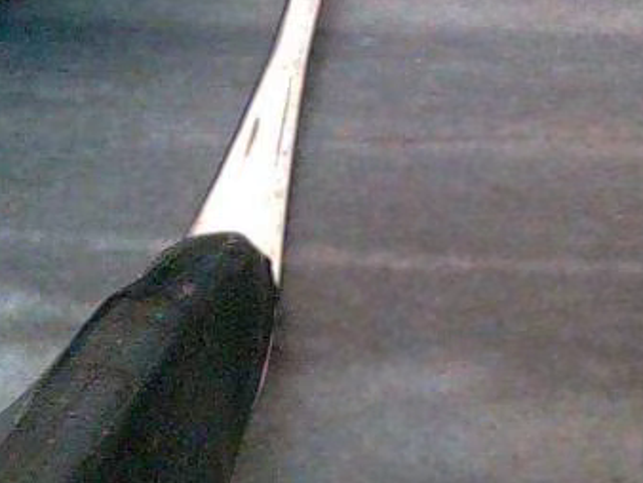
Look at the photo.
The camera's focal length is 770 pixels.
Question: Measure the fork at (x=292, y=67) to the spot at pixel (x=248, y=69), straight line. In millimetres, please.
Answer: 9 mm.

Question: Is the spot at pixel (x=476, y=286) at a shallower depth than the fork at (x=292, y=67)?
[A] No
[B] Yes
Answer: [B] Yes

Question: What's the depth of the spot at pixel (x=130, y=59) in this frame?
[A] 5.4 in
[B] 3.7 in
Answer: [A] 5.4 in

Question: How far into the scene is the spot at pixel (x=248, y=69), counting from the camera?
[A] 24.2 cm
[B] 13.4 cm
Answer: [B] 13.4 cm

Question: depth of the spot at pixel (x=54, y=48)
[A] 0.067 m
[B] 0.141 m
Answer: [B] 0.141 m

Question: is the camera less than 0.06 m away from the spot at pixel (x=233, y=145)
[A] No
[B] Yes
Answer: [A] No

